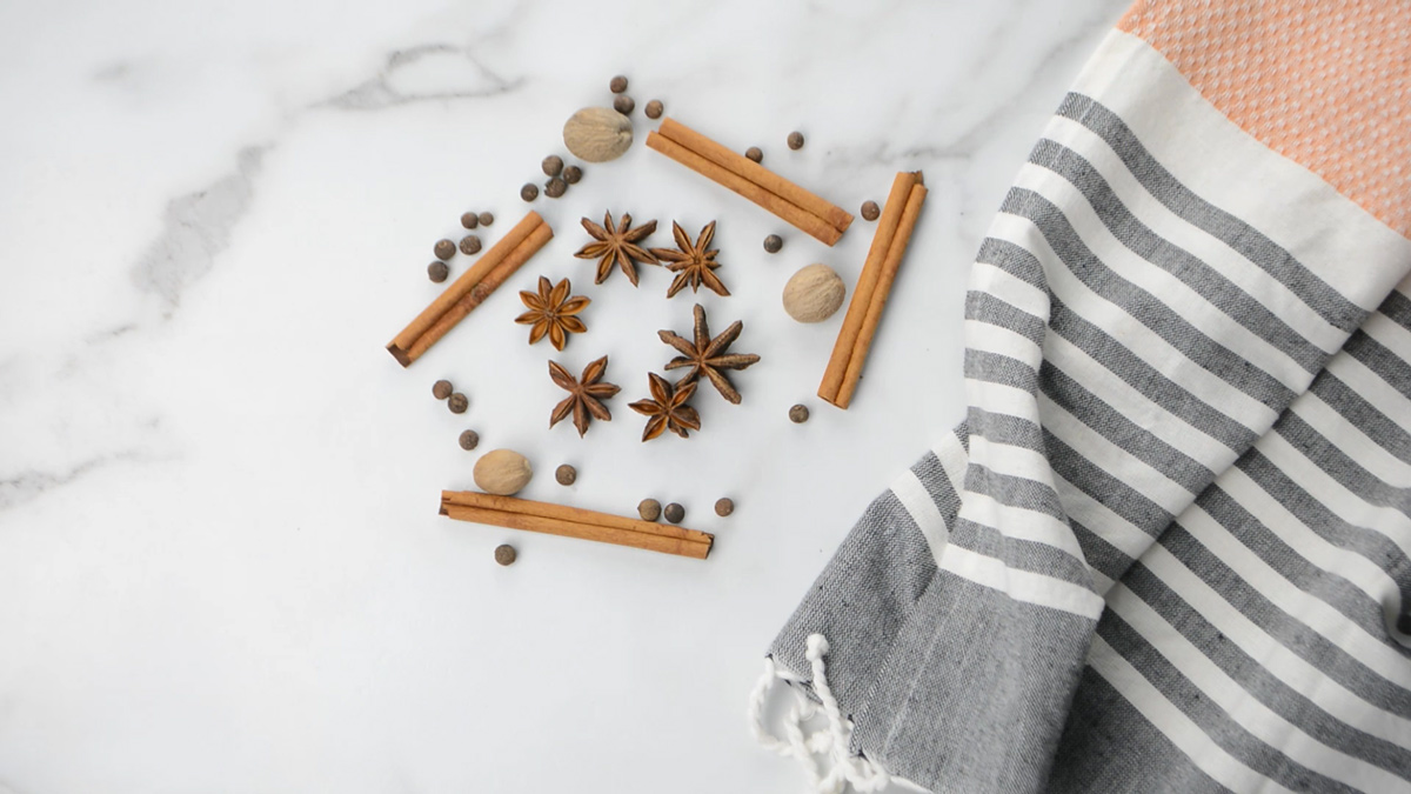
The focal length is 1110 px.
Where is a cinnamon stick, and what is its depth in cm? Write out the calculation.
Pixel: (576, 521)
Edges: (443, 501), (711, 545)
Apparent size = √((711 − 443)² + (545 − 501)²) = 272 px
Actual size ≈ 7.9 cm
Distance from the camera = focal length × actual size / apparent size = 1110 × 7.9 / 272 = 32.2 cm
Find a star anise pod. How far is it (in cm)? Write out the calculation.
Pixel: (708, 355)
Edges: (657, 331), (739, 392)
Apparent size = √((739 − 657)² + (392 − 331)²) = 102 px
Actual size ≈ 2.9 cm
Distance from the camera = focal length × actual size / apparent size = 1110 × 2.9 / 102 = 31.6 cm
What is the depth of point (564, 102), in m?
0.328
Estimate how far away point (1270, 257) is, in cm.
26.7
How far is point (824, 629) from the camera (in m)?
0.283
